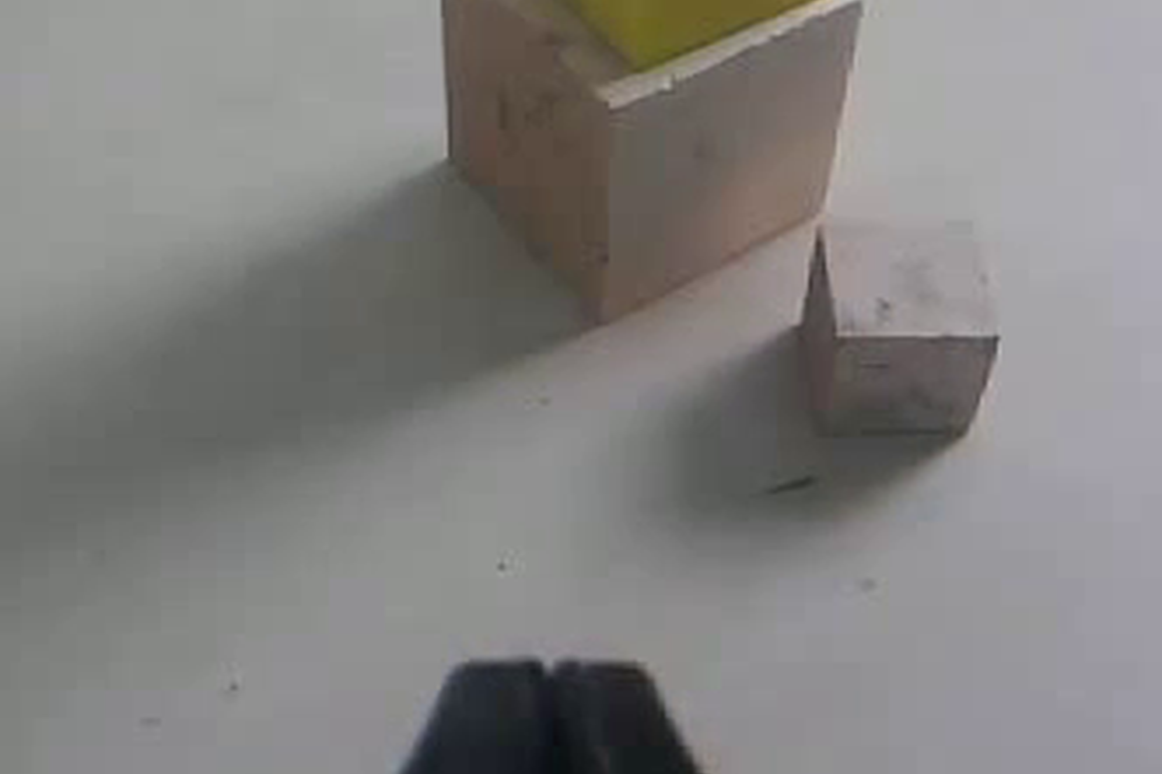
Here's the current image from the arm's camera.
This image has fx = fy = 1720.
Should a rope on the small cube at pixel column 897, row 320 be pulled leftwards to centre it in the frame?
Yes.
Interpolating halfway from the small cube at pixel column 897, row 320 toward the large cube at pixel column 635, row 180, is the new point to the left or right of where you started?
Left.
In top-left-origin pixel coordinates, would checking whether the y of the small cube at pixel column 897, row 320 is below the y of the large cube at pixel column 635, row 180 numerically return true?
No.
